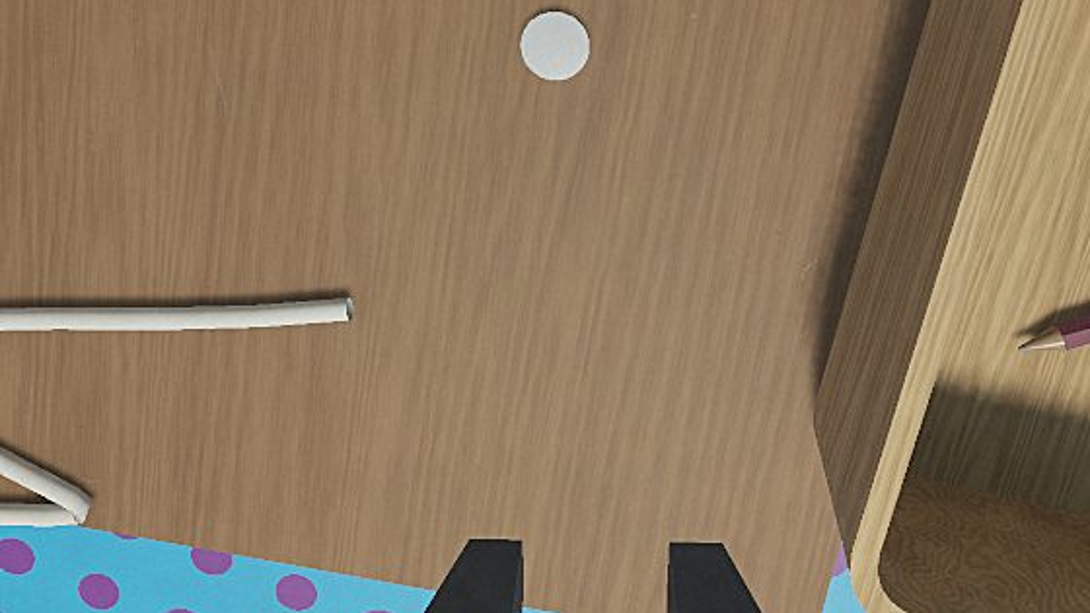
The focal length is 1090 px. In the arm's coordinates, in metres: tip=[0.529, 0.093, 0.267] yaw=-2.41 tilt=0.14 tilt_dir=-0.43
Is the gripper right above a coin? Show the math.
Coin: at (555, 45)
Where the gripper would land: (644, 124)
Gap right in the picture ~ -0.026 m
Gap up in the picture ~ 0.022 m
Picture right, in the arm's axes = (cos(yaw), sin(yaw)) = (cos(-2.41), sin(-2.41)) = (-0.744, -0.668)
Picture up, in the arm's axes = (-sin(yaw), cos(yaw)) = (0.668, -0.744)
Move = gap right * picture right + gap up * picture up = -0.026 * (-0.744, -0.668) + 0.022 * (0.668, -0.744) = (0.034, 0.001) m
Target = tip + move = (0.529, 0.093) + (0.034, 0.001) = (0.563, 0.094) m
Length of the move = sqrt(0.034**2 + 0.001**2) = 0.034 m
Lined up (within 0.02 m)? 0.034 >= 0.02, so no
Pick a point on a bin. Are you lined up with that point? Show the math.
Bin: at (1065, 238)
Where the gripper would land: (644, 124)
Gap right in the picture ~ 0.123 m
Gap up in the picture ~ -0.028 m
Picture right, in the arm's axes = (cos(yaw), sin(yaw)) = (cos(-2.41), sin(-2.41)) = (-0.744, -0.668)
Picture up, in the arm's axes = (-sin(yaw), cos(yaw)) = (0.668, -0.744)
Move = gap right * picture right + gap up * picture up = 0.123 * (-0.744, -0.668) + (-0.028) * (0.668, -0.744) = (-0.110, -0.061) m
Target = tip + move = (0.529, 0.093) + (-0.110, -0.061) = (0.419, 0.032) m
Length of the move = sqrt((-0.110)**2 + (-0.061)**2) = 0.126 m
Lined up (within 0.02 m)? 0.126 >= 0.02, so no
